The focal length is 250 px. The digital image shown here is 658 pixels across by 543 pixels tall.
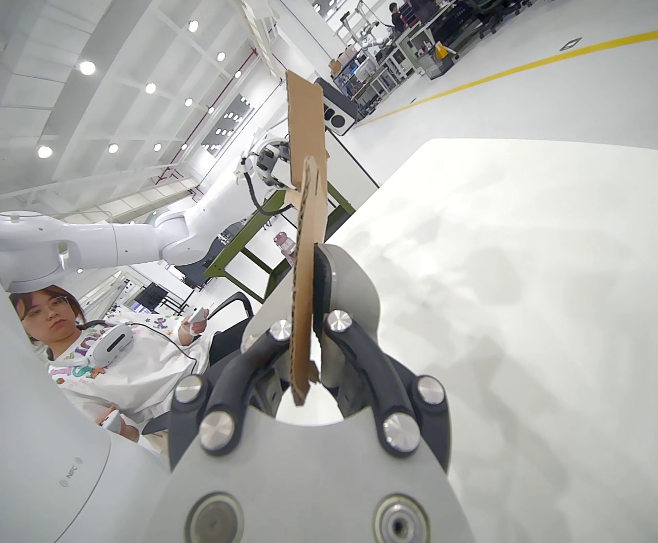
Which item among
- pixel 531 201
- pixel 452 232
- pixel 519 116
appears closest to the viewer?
pixel 531 201

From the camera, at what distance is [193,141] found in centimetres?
599.2

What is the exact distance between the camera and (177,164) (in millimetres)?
5949

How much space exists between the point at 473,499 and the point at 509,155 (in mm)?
408

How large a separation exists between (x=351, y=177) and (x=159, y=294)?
14.364ft

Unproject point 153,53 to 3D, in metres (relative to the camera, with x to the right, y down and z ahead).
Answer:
(-3.097, -3.587, 4.020)

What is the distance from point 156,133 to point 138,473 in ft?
22.80

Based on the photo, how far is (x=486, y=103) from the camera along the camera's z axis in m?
1.65

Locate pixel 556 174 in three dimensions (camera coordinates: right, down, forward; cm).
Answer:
(26.3, -9.4, 26.6)

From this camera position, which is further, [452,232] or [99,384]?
[99,384]

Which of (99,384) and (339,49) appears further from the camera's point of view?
(339,49)

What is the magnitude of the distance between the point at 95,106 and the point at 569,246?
6175 millimetres

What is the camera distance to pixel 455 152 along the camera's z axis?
0.47 metres

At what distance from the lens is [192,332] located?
898 mm

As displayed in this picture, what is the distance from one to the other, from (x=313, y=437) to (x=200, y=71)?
7035 millimetres

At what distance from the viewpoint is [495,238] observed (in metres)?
0.28

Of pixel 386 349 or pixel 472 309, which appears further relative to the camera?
pixel 386 349

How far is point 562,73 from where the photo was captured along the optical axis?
1.23 meters

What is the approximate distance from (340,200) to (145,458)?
930 mm

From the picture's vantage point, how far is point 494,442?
166 millimetres

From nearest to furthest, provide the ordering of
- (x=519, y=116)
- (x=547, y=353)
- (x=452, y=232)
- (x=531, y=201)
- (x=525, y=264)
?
(x=547, y=353) < (x=525, y=264) < (x=531, y=201) < (x=452, y=232) < (x=519, y=116)

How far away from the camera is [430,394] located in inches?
2.60

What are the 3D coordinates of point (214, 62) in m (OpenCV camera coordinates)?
(-2.483, -4.213, 5.113)
